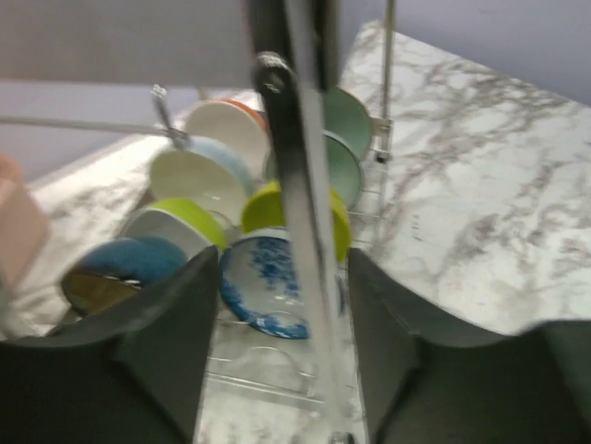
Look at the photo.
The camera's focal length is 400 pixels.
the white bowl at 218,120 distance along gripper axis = 306 millimetres
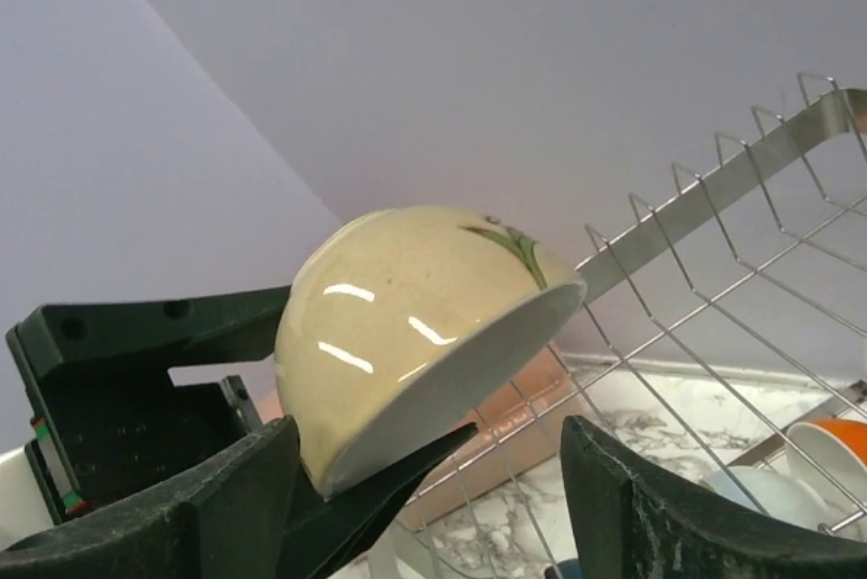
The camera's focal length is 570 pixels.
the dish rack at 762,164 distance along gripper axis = 222 millimetres
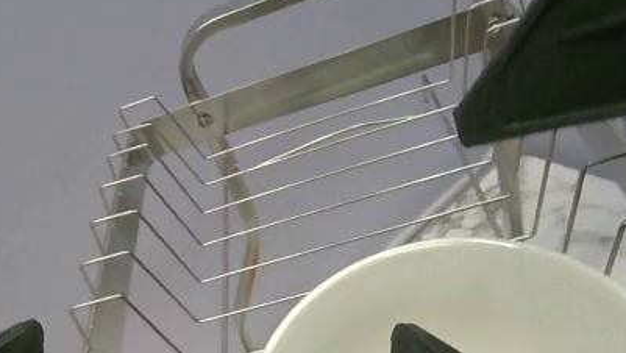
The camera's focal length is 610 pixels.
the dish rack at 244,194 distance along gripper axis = 277 millimetres
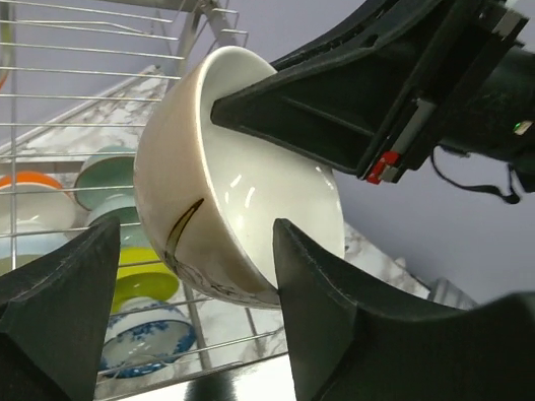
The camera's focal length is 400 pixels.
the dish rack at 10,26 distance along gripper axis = 290 millimetres
